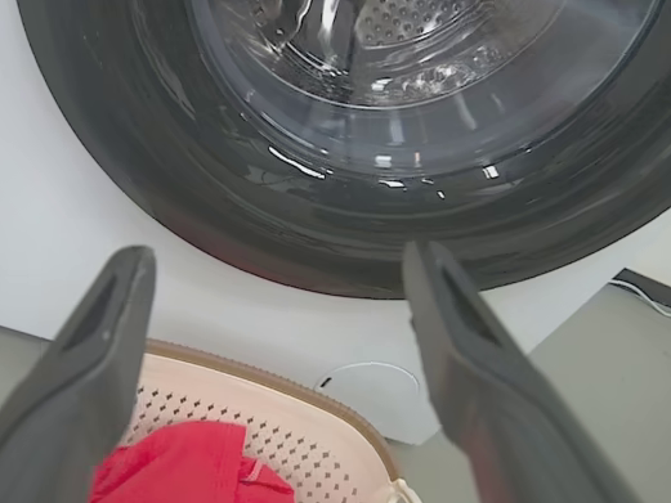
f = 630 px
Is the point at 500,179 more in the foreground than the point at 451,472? yes
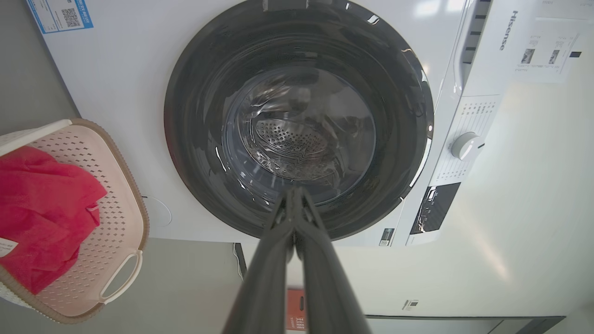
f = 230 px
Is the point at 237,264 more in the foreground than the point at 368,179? no
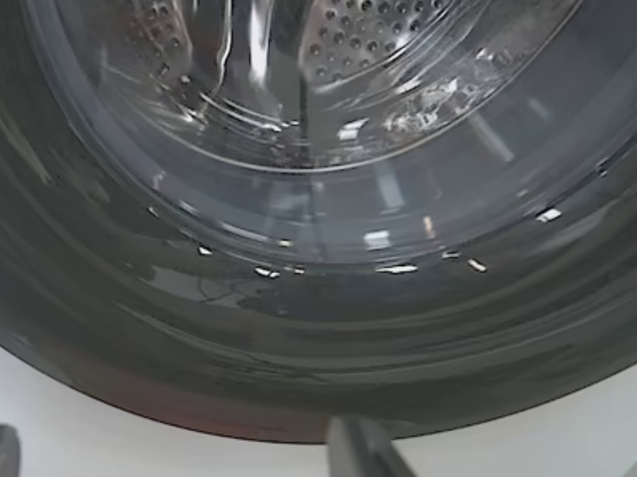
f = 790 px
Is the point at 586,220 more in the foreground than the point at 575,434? yes
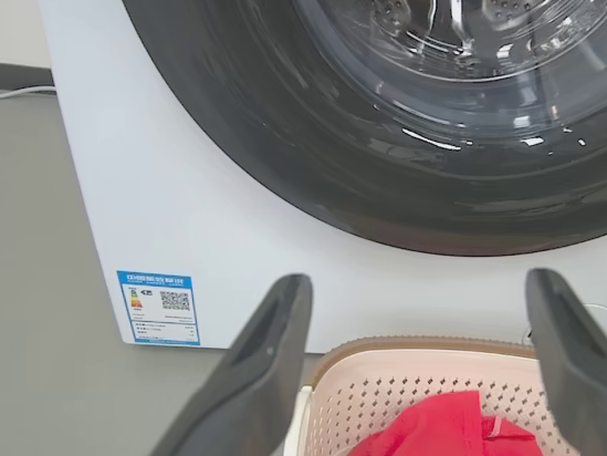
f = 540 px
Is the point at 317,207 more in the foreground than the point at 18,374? yes
